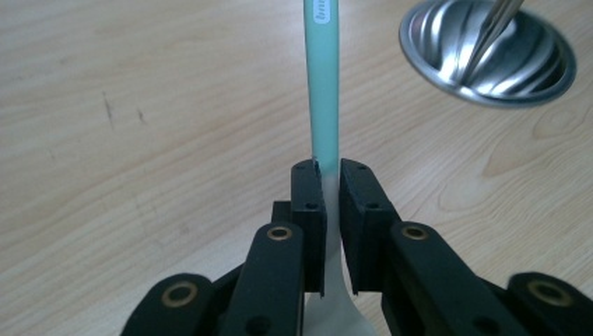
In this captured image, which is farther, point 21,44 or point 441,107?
point 21,44

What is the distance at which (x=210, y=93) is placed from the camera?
0.775 ft

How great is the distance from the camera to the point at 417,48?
0.839 ft

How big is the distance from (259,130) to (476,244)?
156 millimetres

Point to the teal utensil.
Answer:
(322,84)

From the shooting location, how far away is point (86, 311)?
160 millimetres

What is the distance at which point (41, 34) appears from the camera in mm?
271

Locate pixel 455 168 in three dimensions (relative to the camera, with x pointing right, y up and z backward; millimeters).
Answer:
(108, -1, -203)

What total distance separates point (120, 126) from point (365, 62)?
0.198m

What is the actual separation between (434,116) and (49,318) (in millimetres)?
269

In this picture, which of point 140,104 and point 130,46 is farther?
point 130,46

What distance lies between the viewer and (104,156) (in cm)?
20.8

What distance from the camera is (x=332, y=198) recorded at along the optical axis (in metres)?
0.106

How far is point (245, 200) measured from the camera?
191 millimetres

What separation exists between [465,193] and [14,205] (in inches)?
11.29

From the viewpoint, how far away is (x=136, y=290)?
0.165 metres

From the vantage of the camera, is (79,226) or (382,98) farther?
(382,98)

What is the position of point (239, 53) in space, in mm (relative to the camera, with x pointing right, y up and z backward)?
(-47, 97, -258)
